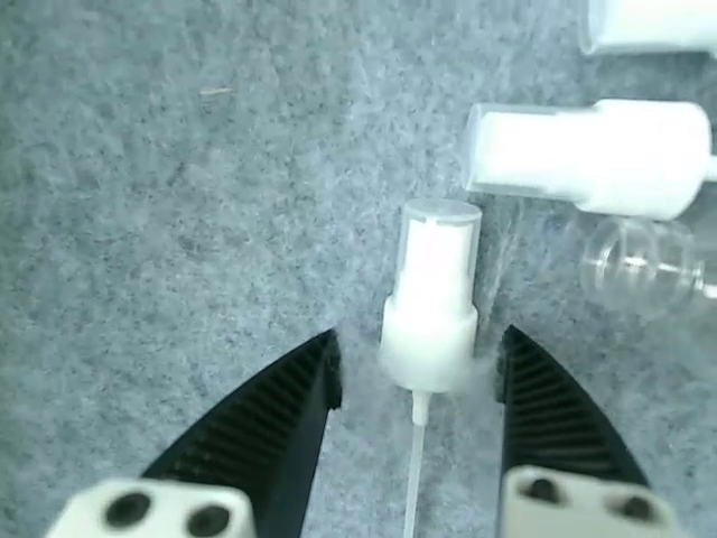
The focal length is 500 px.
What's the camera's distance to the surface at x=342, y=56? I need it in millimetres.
Its depth is about 112 mm.
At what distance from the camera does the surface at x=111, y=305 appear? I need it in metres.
Depth: 0.146 m.
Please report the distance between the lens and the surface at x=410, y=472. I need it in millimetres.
It's roughly 158 mm from the lens.
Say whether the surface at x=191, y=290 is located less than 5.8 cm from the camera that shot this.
no
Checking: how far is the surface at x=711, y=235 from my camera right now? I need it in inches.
It's about 3.8 in away.
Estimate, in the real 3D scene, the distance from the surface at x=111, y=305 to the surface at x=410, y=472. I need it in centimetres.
That's roughly 10.3 cm.
